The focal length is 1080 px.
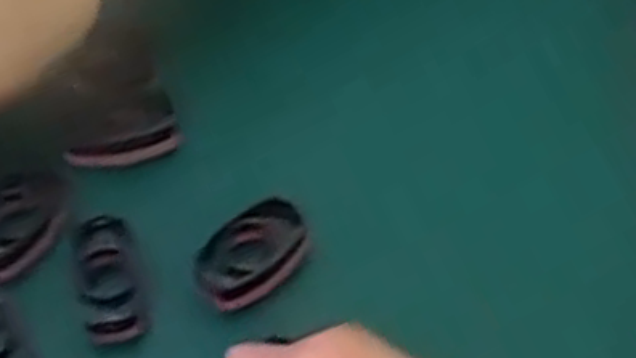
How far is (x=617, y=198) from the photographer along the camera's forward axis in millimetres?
332

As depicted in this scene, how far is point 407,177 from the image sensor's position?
0.33 metres

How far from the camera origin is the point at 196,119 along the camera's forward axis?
304 millimetres

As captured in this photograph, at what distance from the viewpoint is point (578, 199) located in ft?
1.09

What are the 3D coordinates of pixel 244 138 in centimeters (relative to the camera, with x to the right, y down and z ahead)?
(-2.1, -1.2, 31.1)

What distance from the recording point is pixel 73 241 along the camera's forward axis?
27.4 cm

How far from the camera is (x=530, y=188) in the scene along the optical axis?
33.1cm

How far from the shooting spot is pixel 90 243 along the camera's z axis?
275mm

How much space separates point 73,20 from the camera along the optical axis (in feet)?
0.93

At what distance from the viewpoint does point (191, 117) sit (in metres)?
0.30

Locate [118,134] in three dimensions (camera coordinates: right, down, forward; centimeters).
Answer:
(-5.5, -1.2, 29.4)

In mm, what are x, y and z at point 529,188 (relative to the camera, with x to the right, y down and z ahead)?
(64, 3, 331)

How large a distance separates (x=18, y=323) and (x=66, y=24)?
0.08m
